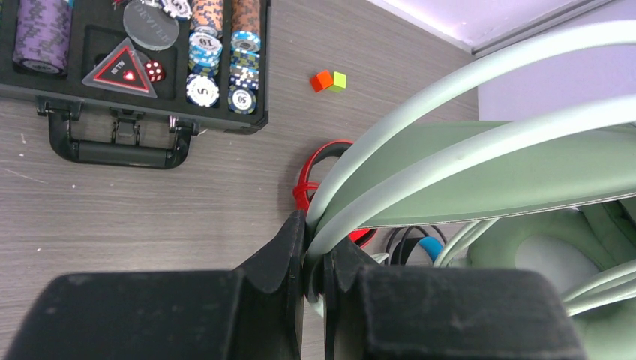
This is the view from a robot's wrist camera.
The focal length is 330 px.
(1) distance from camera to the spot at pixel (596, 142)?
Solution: About 4.0 inches.
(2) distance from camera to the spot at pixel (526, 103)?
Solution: About 30.1 inches.
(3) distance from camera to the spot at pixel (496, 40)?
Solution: About 32.2 inches.
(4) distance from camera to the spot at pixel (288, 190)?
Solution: About 20.1 inches.
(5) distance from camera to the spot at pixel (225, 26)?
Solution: About 16.6 inches.
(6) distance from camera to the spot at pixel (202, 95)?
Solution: About 15.8 inches.
